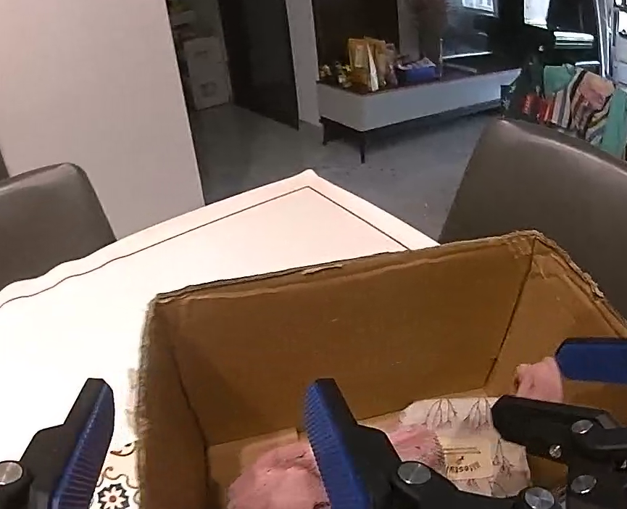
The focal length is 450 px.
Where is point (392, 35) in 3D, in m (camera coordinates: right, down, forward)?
(0.557, -1.360, 2.548)

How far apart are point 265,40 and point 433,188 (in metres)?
1.54

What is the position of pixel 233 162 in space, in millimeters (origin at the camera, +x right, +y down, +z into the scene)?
(-446, -529, 2477)

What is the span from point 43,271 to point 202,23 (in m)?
3.36

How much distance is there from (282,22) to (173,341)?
8.967 ft

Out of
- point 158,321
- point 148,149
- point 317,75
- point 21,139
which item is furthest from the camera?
point 317,75

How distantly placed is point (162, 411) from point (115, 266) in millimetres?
347

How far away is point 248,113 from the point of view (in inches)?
127.09

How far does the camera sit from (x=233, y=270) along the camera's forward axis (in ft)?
1.55

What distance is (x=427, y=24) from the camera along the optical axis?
8.214 feet

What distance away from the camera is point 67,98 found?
1.06m

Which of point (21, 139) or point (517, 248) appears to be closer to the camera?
point (517, 248)

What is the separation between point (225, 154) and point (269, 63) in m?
0.80

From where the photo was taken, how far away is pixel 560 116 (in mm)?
1095

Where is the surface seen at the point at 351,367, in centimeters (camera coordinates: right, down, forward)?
(2.5, 6.8, 26.8)

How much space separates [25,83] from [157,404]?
118.6 cm

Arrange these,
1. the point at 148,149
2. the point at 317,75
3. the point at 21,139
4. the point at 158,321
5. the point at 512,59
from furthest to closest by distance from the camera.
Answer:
1. the point at 512,59
2. the point at 317,75
3. the point at 148,149
4. the point at 21,139
5. the point at 158,321

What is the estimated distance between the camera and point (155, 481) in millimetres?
139

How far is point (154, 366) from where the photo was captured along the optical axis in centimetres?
18.2

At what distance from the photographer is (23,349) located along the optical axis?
36.7 centimetres

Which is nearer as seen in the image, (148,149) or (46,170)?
(46,170)

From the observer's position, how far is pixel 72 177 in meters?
0.49

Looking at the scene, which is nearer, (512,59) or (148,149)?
(148,149)
